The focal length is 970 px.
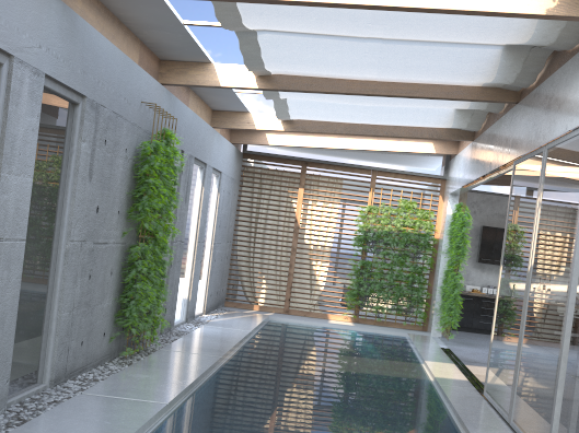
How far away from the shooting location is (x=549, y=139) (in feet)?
29.4

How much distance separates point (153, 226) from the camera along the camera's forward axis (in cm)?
1064

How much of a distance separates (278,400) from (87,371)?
185cm

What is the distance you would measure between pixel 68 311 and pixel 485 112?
24.3 ft

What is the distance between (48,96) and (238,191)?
11855 mm

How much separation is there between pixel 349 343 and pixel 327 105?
398 centimetres

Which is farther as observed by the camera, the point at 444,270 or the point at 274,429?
the point at 444,270

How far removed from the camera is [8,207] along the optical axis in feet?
22.5

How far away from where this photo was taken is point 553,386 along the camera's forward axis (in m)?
7.51

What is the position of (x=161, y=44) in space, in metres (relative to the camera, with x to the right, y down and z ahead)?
(-1.34, -1.82, 10.63)

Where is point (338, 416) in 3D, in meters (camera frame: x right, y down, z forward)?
(0.46, 1.86, 8.97)

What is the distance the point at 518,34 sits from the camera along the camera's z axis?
8218mm

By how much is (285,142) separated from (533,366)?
1033cm

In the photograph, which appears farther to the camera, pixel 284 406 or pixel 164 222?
pixel 164 222

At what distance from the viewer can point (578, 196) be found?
297 inches

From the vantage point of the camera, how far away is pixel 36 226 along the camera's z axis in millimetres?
7732

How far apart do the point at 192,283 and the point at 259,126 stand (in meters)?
2.74

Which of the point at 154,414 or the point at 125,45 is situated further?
the point at 125,45

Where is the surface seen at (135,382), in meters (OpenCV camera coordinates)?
(-1.43, 1.55, 9.16)

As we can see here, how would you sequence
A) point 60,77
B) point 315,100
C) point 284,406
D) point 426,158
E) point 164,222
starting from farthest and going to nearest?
point 426,158 → point 315,100 → point 164,222 → point 284,406 → point 60,77

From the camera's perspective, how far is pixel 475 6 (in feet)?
23.5

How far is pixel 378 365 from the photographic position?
43.2ft

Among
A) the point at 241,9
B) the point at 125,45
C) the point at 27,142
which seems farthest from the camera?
the point at 125,45
